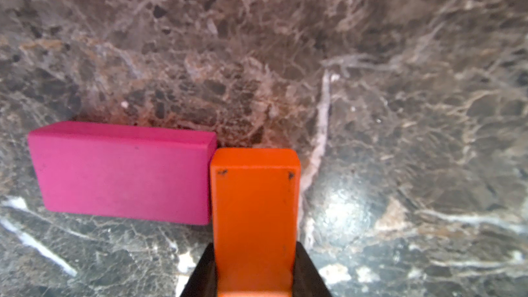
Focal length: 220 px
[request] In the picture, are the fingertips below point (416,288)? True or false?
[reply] false
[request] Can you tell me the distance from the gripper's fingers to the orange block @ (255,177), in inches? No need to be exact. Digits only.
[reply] 2
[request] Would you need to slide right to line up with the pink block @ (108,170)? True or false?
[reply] false
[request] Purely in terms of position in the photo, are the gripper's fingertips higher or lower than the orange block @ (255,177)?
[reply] lower
